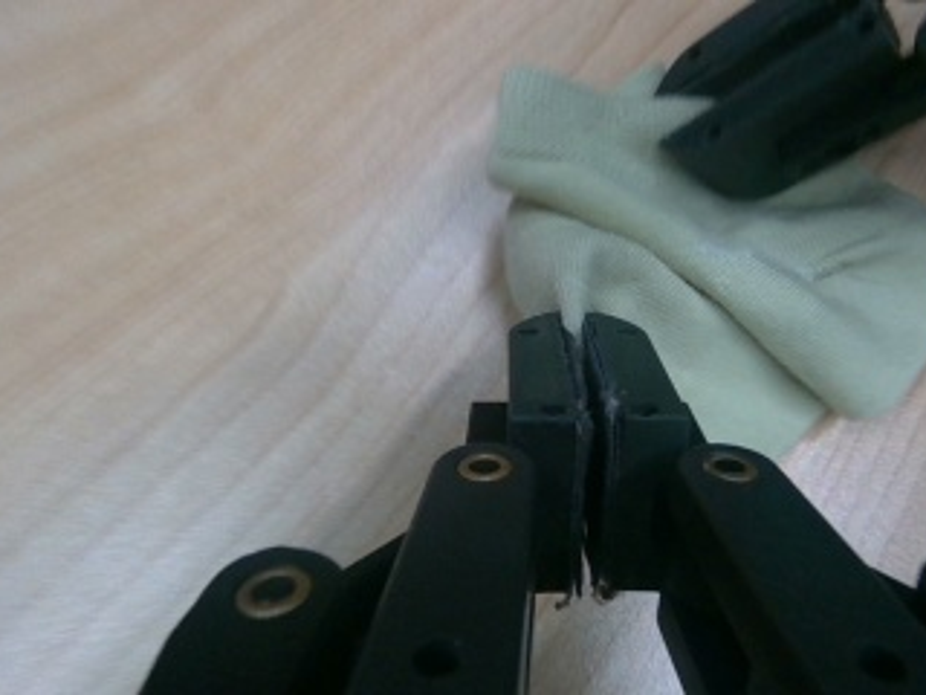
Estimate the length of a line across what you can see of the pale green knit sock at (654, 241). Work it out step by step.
Actual size ≈ 8.5 cm
Edges: (489, 164), (921, 367)
Size in pixels = √((921 - 489)² + (367 - 164)²) = 477 px
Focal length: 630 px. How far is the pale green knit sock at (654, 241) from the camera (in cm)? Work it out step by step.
Depth = focal length · actual size / size in pixels = 630 · 8.5 / 477 = 11.2 cm
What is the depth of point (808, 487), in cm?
11.7
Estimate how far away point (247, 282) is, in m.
0.126
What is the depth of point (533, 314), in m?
0.111
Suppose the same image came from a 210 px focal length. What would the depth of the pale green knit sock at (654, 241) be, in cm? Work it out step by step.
Depth = focal length · actual size / size in pixels = 210 · 8.5 / 477 = 3.7 cm
